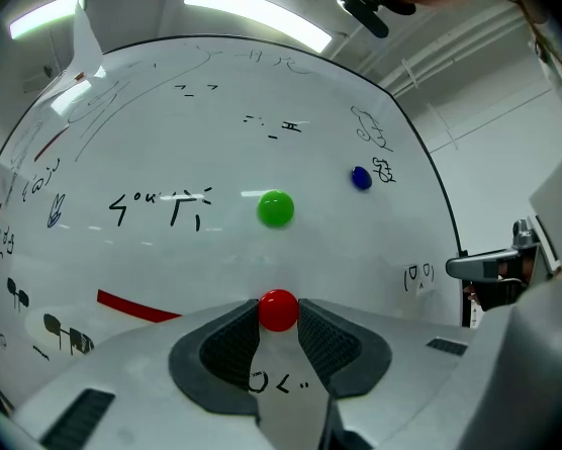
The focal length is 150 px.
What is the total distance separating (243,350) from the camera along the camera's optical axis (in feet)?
0.268

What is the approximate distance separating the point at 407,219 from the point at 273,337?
0.737ft

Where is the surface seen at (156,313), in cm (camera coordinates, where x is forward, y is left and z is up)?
(8.0, 8.8, -6.3)

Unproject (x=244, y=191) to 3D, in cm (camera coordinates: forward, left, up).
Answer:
(12.4, 3.1, 2.8)

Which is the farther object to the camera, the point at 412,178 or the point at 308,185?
the point at 412,178

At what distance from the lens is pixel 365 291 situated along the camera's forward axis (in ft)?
0.433

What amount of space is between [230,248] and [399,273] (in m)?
0.188

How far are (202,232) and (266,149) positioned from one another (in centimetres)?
10.0

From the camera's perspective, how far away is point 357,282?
13.2 cm

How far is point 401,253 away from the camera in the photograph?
0.530 feet

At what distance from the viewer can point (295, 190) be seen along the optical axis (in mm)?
139

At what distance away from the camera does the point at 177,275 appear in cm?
9.2

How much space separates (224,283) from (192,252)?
33 mm

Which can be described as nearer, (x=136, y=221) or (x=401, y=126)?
(x=136, y=221)

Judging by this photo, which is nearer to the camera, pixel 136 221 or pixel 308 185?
pixel 136 221

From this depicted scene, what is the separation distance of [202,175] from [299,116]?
14.6cm

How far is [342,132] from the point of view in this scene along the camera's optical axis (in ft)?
0.625

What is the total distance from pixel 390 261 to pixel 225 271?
0.566 ft

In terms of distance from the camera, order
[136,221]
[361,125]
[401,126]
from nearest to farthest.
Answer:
[136,221]
[361,125]
[401,126]

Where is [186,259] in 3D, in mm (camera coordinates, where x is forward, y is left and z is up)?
(97, 68, -25)

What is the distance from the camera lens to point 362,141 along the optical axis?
201mm

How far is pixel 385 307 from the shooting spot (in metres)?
0.134

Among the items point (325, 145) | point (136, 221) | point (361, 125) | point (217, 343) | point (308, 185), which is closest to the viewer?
point (217, 343)
